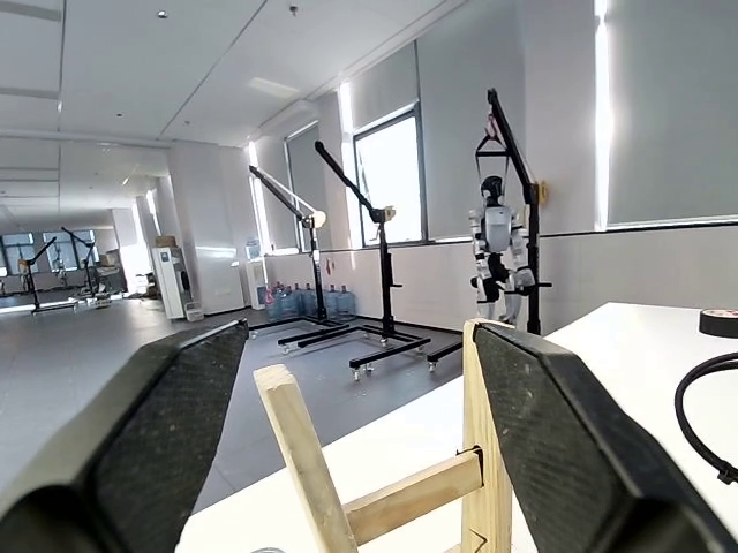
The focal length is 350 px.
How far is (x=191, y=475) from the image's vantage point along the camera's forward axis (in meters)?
0.076

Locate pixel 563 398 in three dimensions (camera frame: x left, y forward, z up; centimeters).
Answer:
(-3.5, 6.3, -1.7)

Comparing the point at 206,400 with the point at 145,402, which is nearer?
the point at 145,402

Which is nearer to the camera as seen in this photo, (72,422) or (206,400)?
(72,422)

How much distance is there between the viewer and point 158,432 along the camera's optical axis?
0.063 metres

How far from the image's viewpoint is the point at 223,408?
9.2 cm

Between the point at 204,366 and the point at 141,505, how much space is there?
2.6cm

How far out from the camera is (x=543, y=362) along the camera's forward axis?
6.8 centimetres

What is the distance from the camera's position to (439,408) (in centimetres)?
55.0

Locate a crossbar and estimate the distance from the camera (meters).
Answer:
[403, 494], 0.186 meters

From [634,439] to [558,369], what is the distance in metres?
0.015

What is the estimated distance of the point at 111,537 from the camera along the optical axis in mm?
54

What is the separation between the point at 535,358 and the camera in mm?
70

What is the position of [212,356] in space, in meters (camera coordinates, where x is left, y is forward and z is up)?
(0.035, 0.078, -0.012)

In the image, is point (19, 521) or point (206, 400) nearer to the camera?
point (19, 521)

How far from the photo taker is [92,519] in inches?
2.09
